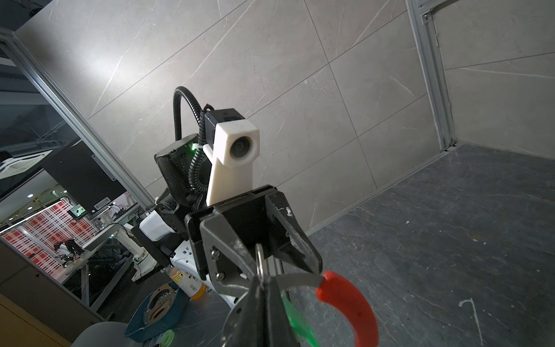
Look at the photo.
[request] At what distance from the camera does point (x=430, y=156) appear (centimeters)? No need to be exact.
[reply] Estimated at 73 cm.
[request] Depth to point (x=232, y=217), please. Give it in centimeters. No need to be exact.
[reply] The depth is 18 cm.
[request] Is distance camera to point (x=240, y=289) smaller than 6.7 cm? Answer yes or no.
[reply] no
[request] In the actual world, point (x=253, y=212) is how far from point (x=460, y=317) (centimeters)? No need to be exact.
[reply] Around 42 cm.
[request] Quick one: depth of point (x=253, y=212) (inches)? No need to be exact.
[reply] 8 in, roughly.
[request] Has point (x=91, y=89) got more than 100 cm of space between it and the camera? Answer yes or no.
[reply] no
